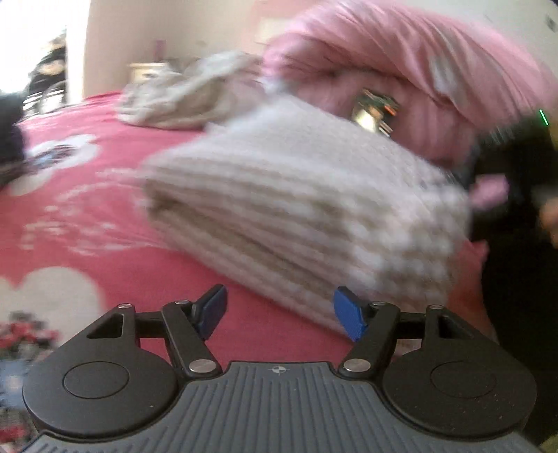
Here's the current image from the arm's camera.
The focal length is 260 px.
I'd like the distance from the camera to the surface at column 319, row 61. roughly 0.438 m
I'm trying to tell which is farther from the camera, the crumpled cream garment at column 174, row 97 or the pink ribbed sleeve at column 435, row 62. the crumpled cream garment
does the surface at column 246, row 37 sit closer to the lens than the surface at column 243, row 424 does no
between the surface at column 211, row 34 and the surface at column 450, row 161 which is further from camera the surface at column 211, row 34
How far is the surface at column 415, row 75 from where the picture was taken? roughly 0.373 m
